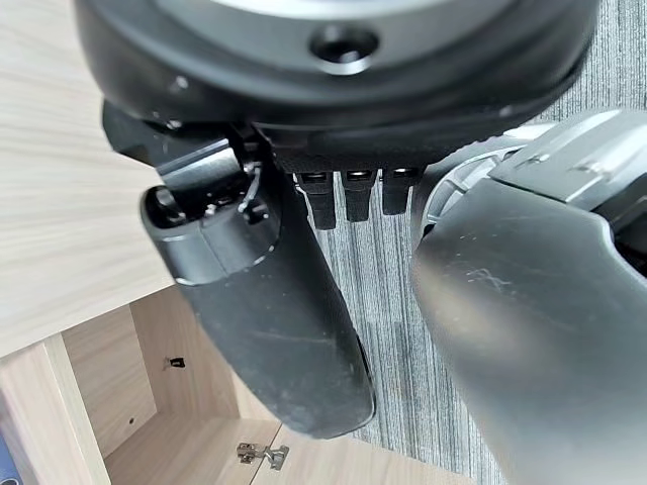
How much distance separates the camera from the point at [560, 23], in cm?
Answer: 4
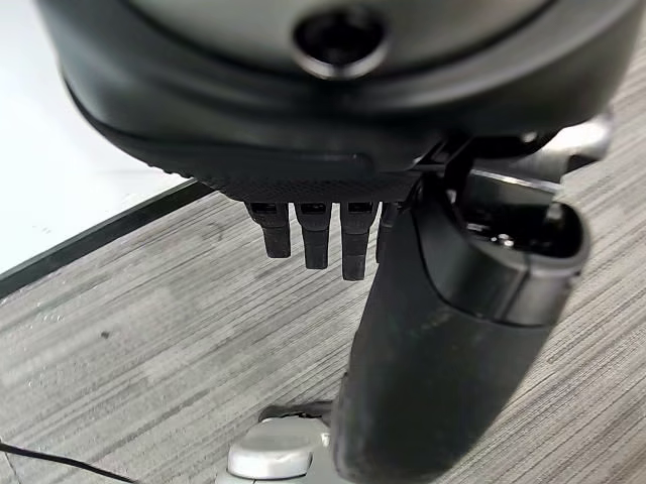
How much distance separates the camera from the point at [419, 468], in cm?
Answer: 8
